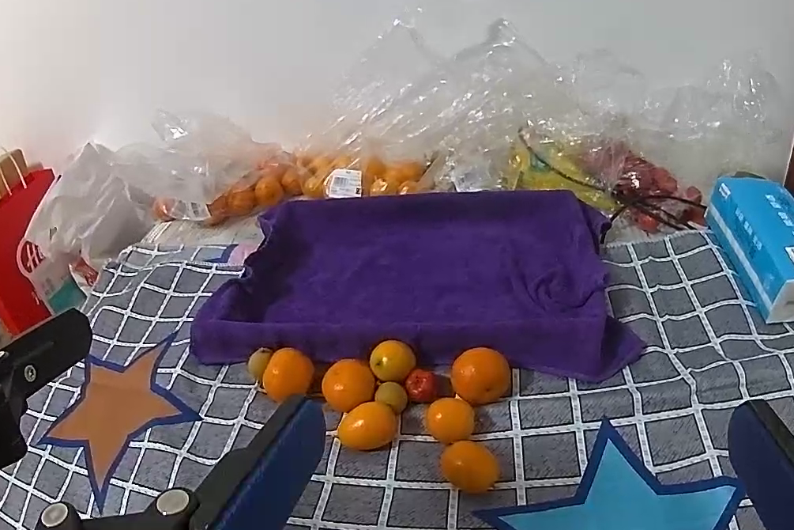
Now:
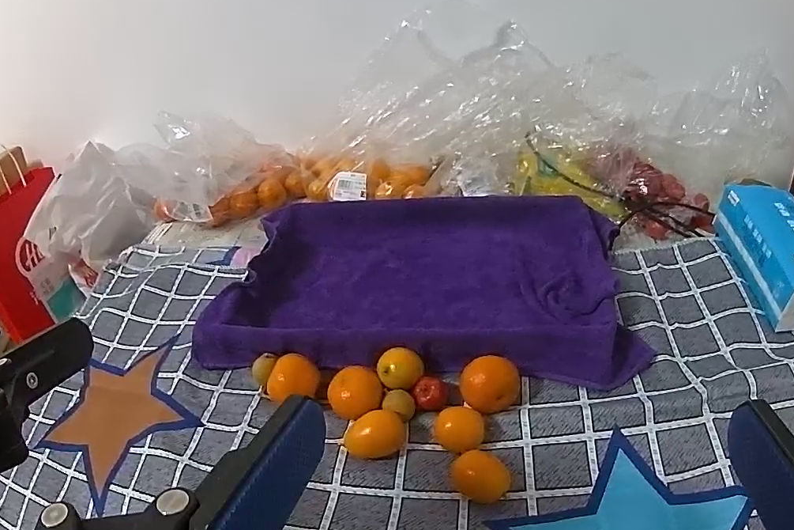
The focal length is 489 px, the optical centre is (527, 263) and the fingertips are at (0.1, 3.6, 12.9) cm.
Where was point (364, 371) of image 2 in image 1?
[357, 364]
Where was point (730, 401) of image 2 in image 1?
[719, 392]
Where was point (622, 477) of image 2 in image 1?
[611, 467]
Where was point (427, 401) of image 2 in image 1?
[419, 393]
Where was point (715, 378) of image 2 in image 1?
[704, 369]
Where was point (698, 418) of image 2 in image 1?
[686, 408]
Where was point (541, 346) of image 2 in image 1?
[531, 339]
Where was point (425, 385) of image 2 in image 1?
[417, 378]
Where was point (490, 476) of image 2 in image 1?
[480, 467]
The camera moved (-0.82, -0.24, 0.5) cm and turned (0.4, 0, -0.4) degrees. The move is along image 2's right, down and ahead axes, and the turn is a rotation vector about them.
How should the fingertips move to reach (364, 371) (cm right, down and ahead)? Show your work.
Match in image 1: (357, 364)
Lens distortion: small
Corrected for the turn = (357, 364) rotated by (-0.4, 0, 0.4) degrees = (356, 366)
Parallax in x = 356 - 364 = -8 px, too small to triangulate
Depth by eye ≈ 32.7 cm
Right of the camera ≈ -11.5 cm
Down from the camera ≈ 7.7 cm
Offset = (right, down, depth) - fingertips = (-11.5, 7.7, 32.7) - (0.1, 3.6, 12.9) = (-11.6, 4.1, 19.8) cm
Between the fingers? no
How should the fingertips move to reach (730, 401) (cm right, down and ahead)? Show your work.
Match in image 1: (719, 392)
Lens distortion: too large to triangulate
Depth by eye ≈ 32.0 cm
Right of the camera ≈ 14.6 cm
Down from the camera ≈ 9.9 cm
Offset = (right, down, depth) - fingertips = (14.6, 9.9, 32.0) - (0.1, 3.6, 12.9) = (14.5, 6.3, 19.1) cm
Between the fingers? no
